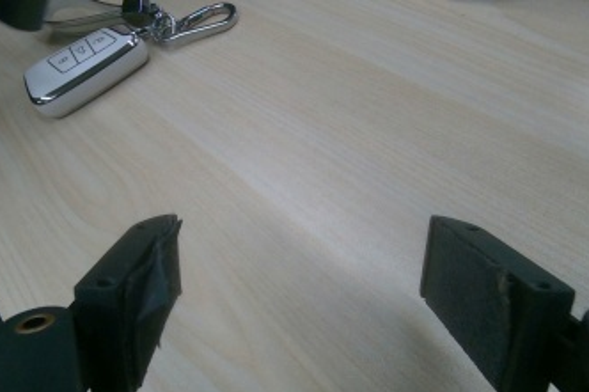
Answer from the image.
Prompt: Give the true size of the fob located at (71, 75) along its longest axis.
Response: 2.6 inches

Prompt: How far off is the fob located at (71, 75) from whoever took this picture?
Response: 7.9 inches

